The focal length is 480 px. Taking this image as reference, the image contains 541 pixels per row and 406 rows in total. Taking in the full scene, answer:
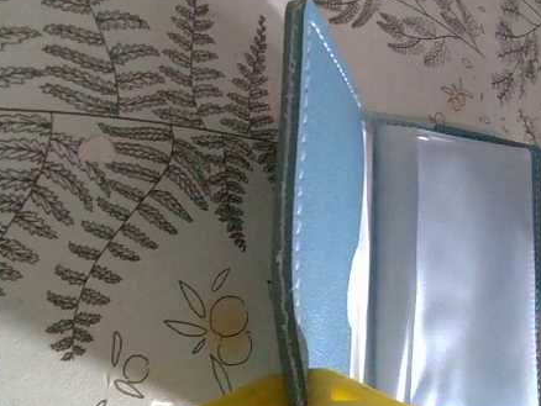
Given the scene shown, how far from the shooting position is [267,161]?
0.126 m

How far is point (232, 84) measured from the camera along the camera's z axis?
0.122 m

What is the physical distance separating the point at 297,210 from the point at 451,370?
0.093m

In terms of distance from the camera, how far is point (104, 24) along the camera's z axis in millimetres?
105

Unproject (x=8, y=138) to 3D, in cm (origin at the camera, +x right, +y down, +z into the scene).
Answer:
(-4.9, -1.2, 9.3)

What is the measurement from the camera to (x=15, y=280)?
0.300 feet

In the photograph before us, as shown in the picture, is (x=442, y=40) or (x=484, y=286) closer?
(x=484, y=286)

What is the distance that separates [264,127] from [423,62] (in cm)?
7.4

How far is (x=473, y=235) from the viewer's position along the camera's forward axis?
0.149 m

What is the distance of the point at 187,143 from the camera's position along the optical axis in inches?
4.48

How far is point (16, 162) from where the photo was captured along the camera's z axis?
0.093 m

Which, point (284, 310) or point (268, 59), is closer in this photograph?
point (284, 310)

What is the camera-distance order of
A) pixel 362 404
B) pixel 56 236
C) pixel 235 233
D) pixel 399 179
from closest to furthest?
pixel 362 404
pixel 56 236
pixel 235 233
pixel 399 179

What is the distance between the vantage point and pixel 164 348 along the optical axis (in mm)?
107

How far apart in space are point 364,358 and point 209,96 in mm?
82

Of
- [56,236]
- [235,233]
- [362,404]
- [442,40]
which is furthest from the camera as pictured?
[442,40]

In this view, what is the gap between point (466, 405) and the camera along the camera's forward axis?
143mm

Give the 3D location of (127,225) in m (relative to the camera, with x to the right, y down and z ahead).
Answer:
(-0.030, 0.005, 0.104)

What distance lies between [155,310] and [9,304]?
2.8 centimetres

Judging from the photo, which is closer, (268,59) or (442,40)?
(268,59)

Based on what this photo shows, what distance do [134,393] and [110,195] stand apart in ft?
0.139

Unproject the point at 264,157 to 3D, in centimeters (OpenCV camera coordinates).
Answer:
(-0.1, -1.2, 12.6)

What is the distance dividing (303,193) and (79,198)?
0.047 metres
